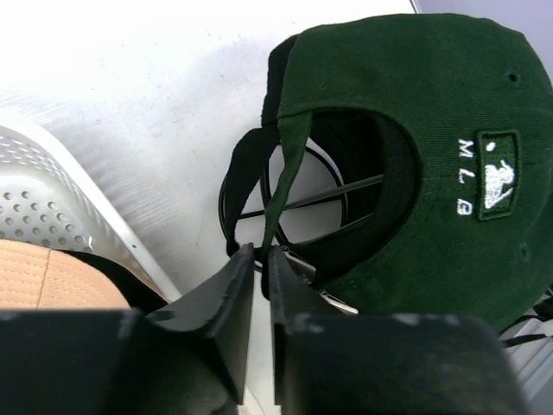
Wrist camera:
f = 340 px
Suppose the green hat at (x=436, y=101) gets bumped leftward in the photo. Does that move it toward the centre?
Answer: Yes.
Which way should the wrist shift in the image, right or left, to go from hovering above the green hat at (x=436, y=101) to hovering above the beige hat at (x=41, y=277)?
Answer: Left.
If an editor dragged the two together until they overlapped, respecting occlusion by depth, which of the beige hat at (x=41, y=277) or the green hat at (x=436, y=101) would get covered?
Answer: The beige hat.
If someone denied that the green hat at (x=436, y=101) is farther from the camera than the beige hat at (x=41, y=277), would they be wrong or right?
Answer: Right.
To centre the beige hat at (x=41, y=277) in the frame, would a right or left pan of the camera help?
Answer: Left.
